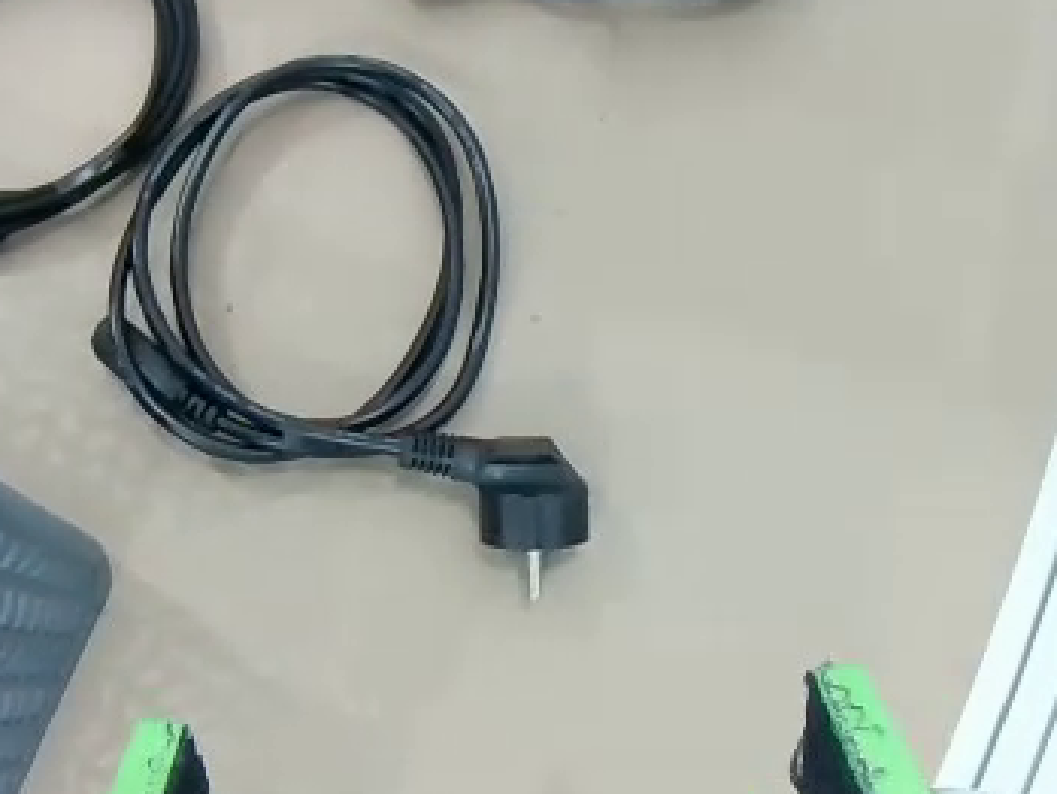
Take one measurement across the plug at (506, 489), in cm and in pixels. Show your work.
Real span ≈ 3.5 cm
Opposite edges: (478, 516), (555, 443)
Apparent span = √((555 - 478)² + (516 - 443)²) = 106 px
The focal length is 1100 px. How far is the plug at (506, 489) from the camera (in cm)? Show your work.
Distance = focal length · real span / apparent span = 1100 · 3.5 / 106 = 36.3 cm
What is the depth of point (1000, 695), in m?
0.511
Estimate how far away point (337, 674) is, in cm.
37.5
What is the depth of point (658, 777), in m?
0.365
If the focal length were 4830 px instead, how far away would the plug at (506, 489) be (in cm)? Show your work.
Distance = focal length · real span / apparent span = 4830 · 3.5 / 106 = 159.5 cm
